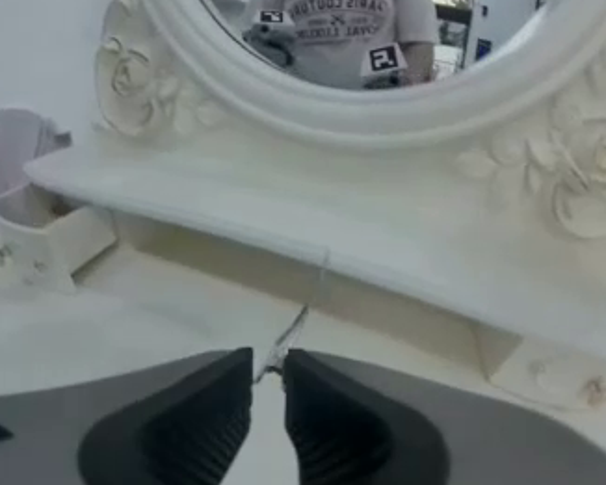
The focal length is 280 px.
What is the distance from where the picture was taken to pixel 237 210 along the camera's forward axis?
0.223 m

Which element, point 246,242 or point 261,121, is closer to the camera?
point 246,242

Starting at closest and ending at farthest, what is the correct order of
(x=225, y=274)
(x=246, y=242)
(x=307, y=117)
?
(x=246, y=242)
(x=307, y=117)
(x=225, y=274)

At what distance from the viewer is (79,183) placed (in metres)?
0.231

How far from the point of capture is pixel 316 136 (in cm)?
24.8

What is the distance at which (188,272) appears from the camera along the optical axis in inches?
11.21

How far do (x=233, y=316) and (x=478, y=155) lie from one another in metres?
0.263

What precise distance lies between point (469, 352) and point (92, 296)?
1.199 ft

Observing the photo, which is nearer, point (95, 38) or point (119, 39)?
point (119, 39)

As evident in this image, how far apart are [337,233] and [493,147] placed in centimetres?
15.9

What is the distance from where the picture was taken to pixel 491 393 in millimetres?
205

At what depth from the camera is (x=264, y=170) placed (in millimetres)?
292

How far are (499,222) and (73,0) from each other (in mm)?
672

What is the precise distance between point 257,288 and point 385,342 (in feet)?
0.435

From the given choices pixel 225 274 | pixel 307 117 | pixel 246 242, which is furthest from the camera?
pixel 225 274

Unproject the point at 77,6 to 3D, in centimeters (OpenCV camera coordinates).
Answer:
(-36.0, -37.7, 27.2)

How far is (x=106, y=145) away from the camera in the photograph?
0.328 meters

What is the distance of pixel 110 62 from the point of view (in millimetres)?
271

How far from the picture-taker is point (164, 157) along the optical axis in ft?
1.021

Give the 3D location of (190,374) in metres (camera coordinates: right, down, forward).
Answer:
(-0.036, 0.044, 0.085)

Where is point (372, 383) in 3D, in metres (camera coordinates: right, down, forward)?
(0.022, 0.044, 0.083)

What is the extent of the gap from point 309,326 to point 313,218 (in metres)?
0.098
